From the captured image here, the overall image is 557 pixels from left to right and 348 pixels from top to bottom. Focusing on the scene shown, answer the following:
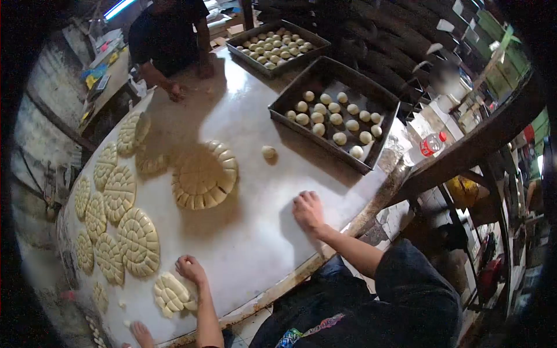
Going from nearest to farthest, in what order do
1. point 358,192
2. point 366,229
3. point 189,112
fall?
point 358,192
point 189,112
point 366,229

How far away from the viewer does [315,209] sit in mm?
498

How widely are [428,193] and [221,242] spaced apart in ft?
6.040

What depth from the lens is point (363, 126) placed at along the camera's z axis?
2.078ft

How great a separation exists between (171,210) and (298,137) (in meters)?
0.517

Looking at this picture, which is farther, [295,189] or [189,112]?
[189,112]

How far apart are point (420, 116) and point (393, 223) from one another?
1366mm

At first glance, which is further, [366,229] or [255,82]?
[366,229]

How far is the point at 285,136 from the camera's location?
0.609m

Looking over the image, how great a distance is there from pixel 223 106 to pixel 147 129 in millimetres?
416

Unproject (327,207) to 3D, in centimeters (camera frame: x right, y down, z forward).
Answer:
(13.8, 9.1, 54.4)

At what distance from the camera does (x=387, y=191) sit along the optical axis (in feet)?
1.834

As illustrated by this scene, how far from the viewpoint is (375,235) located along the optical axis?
133.6cm

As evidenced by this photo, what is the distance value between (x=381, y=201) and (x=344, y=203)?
0.147m

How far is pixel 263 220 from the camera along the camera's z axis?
539mm

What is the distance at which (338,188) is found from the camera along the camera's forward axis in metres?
0.562

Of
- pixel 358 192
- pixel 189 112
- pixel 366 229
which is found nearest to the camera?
pixel 358 192

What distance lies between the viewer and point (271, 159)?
59.8 cm

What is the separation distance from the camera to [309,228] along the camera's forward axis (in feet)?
1.608

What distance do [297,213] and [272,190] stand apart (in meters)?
0.111

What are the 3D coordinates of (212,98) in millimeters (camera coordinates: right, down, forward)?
(-318, -354, 697)

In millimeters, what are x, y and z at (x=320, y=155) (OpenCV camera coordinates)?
(122, -73, 578)

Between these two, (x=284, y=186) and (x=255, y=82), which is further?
(x=255, y=82)
